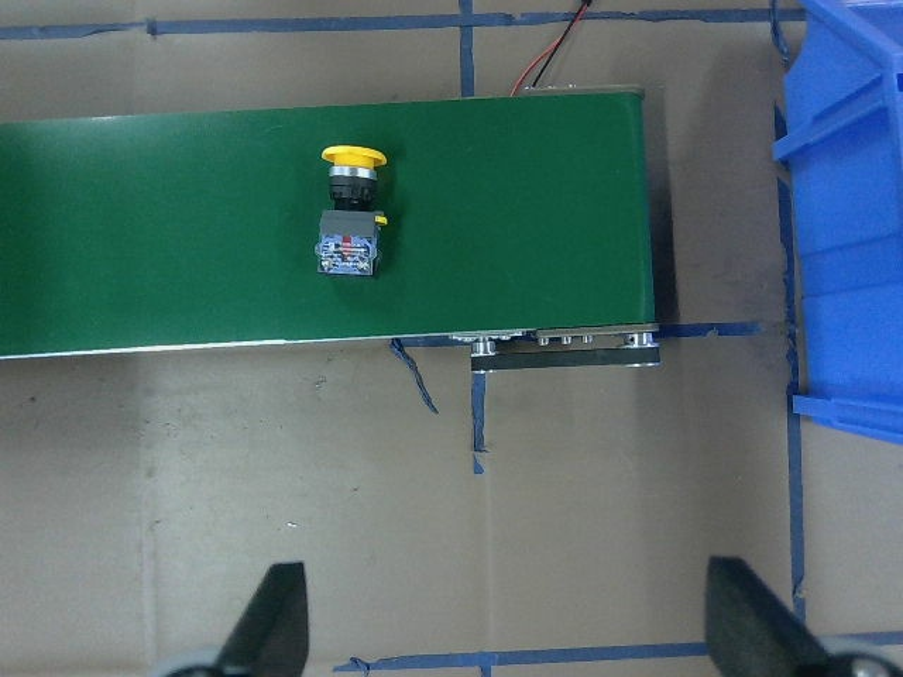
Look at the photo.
Query: need to line up on the blue plastic bin at (841, 147), how much each way
Result: Right: 23.7 centimetres, up: 15.1 centimetres
Query: Please estimate how far the blue plastic bin at (841, 147) lies ahead of the gripper tips along its pointing axis.
Result: Approximately 28.1 centimetres
